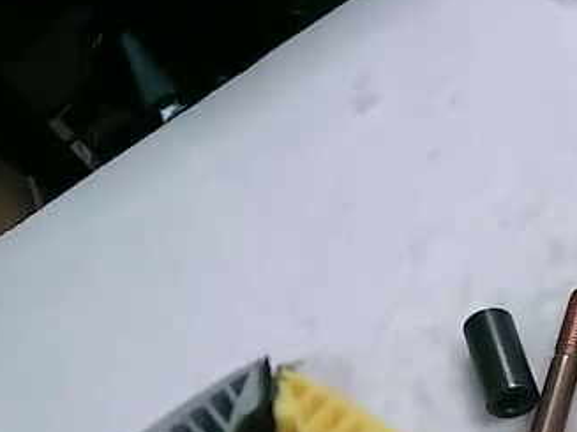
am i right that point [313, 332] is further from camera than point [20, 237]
nope
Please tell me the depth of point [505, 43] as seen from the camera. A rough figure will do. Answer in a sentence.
The picture puts point [505, 43] at a depth of 38 centimeters.
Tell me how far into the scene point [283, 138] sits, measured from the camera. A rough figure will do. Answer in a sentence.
The distance from the camera to point [283, 138] comes out to 42 centimeters.
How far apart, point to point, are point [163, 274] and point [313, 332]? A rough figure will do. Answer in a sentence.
The vector from point [163, 274] to point [313, 332] has a length of 10 centimeters.
